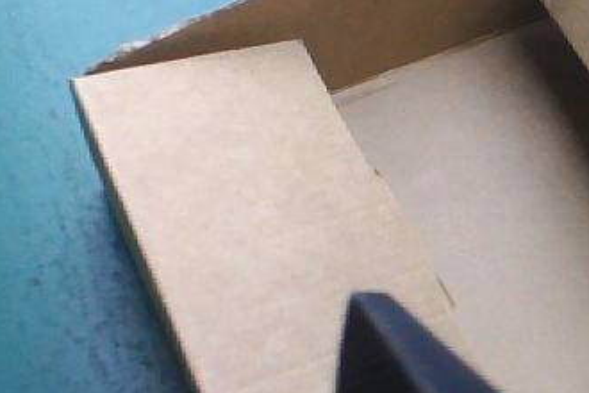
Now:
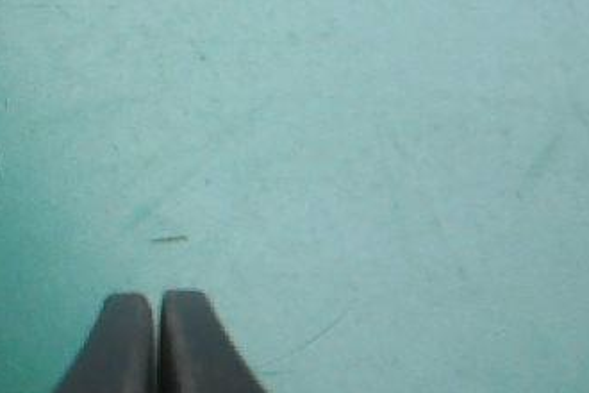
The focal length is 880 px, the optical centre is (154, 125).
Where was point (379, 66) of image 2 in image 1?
out of view
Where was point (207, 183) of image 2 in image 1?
out of view
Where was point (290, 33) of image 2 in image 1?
out of view
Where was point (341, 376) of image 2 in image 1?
out of view
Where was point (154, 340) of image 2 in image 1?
on the gripper
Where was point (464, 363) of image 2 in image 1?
out of view
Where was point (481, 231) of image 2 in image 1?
out of view
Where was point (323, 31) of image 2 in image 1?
out of view
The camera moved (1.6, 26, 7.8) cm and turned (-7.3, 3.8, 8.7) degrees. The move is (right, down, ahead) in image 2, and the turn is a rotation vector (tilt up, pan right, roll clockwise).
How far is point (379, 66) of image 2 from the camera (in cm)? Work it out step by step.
Match in image 1: out of view, so can't triangulate
Depth by eye ≈ 23.7 cm
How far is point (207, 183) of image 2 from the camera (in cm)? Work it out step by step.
Match in image 1: out of view, so can't triangulate
Depth by eye ≈ 22.8 cm
